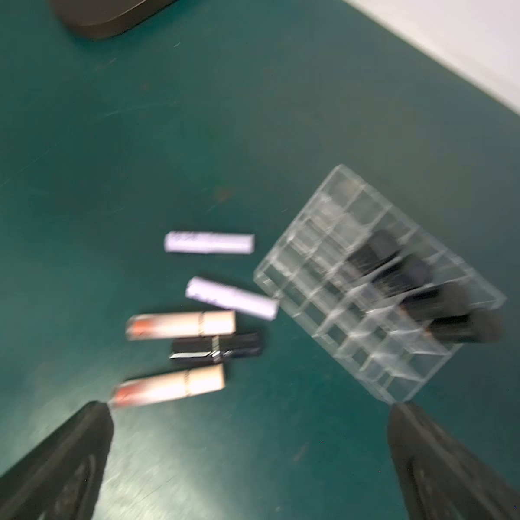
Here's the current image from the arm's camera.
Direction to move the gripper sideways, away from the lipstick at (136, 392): right.
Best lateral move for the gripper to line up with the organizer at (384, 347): right.
